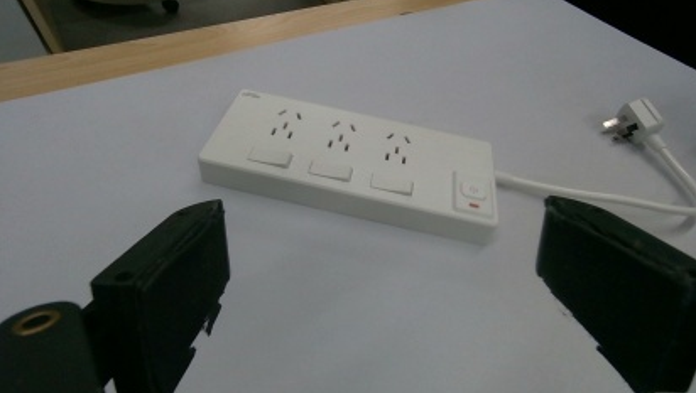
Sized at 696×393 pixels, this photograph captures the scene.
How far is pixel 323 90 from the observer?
1.175 ft

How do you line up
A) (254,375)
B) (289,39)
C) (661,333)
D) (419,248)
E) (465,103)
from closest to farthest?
(661,333), (254,375), (419,248), (465,103), (289,39)

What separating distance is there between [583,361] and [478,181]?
13.0cm

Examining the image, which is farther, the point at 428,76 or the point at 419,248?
the point at 428,76

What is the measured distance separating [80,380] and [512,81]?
451 mm

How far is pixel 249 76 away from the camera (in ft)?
1.170

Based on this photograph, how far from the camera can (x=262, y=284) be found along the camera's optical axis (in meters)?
0.228

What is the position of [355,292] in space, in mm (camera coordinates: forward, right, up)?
(233, 5, -61)

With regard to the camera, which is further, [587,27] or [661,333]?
[587,27]

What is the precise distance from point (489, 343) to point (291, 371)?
0.119 meters

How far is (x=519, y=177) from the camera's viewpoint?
0.979 feet

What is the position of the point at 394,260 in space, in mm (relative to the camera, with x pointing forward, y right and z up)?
(251, 31, -44)

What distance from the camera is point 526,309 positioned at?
239 mm

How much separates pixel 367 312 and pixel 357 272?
1.09 inches

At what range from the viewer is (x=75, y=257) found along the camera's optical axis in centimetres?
22.4

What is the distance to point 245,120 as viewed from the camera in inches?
11.08

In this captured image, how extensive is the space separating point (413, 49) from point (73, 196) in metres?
0.361

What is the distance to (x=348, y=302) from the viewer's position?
22.8 cm

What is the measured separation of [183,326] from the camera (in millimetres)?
73

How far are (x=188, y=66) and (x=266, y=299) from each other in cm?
25.6

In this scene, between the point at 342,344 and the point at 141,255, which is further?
the point at 342,344

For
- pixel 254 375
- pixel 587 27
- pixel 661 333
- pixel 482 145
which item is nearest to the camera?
pixel 661 333

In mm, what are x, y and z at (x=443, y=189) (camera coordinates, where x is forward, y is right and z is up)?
(262, 68, 5)
